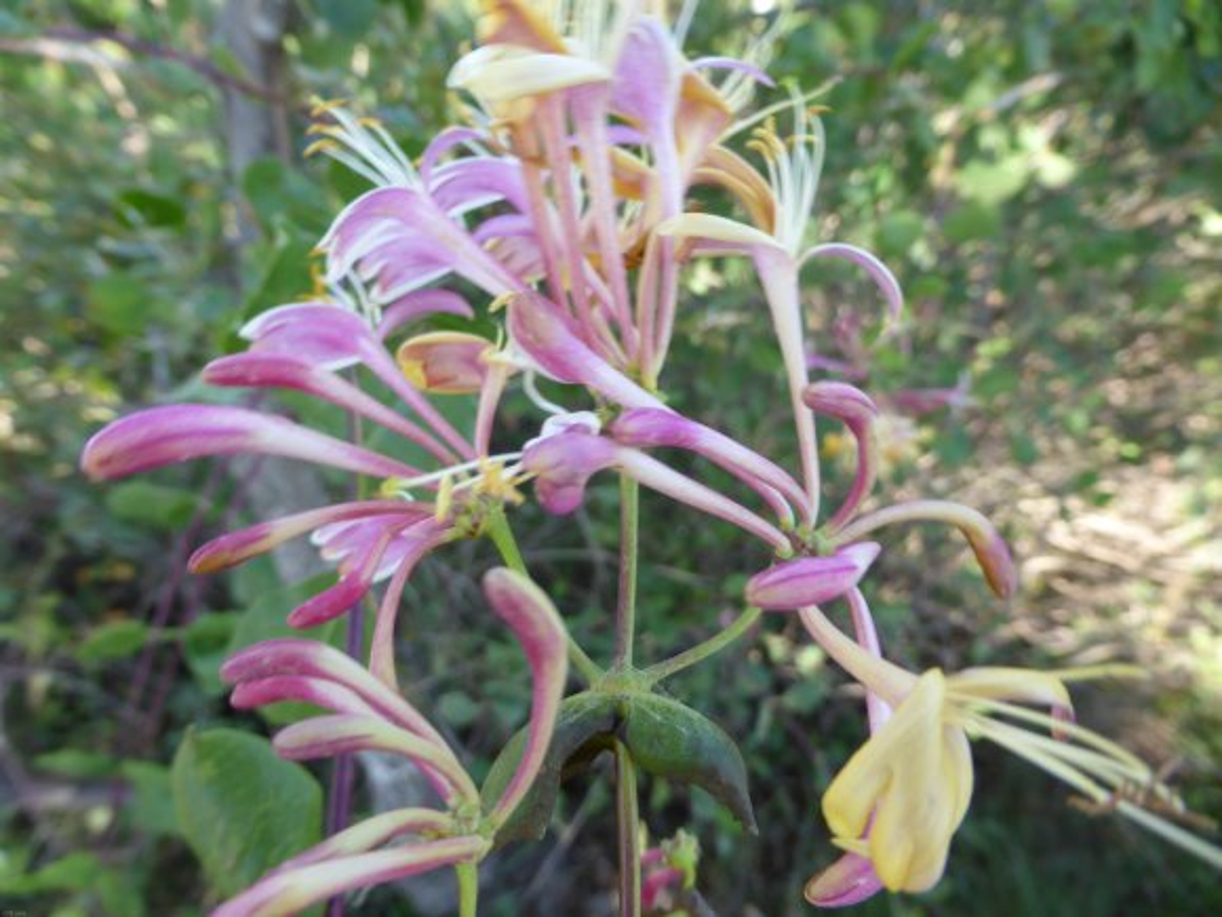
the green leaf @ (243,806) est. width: 21 millimeters
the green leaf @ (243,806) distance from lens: 177 millimeters
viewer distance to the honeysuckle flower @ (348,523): 157 millimeters
